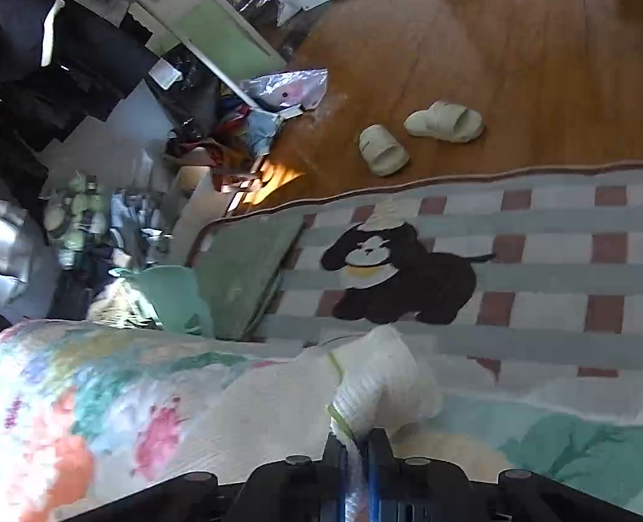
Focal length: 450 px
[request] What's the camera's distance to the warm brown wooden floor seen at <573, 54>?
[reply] approx. 1.068 meters
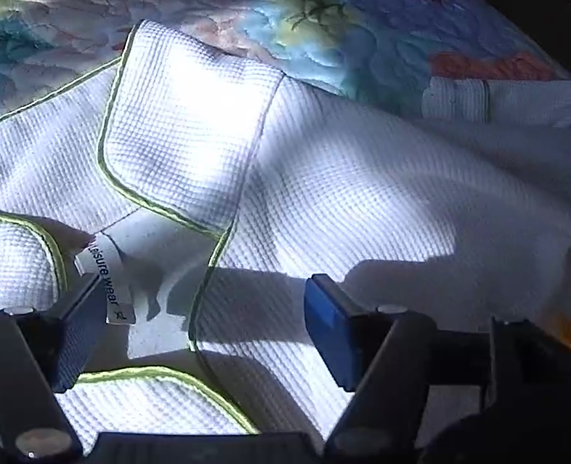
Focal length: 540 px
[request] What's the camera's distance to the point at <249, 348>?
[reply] approx. 0.186 meters
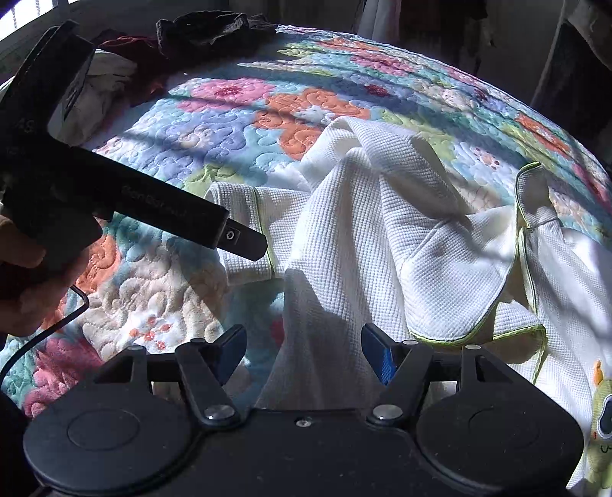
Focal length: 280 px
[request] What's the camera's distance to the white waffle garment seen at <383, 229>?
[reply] approx. 0.206 meters
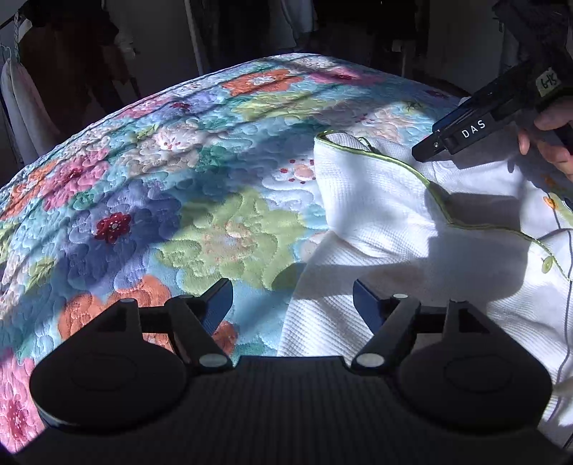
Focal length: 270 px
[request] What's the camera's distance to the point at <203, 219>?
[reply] approx. 0.242 meters
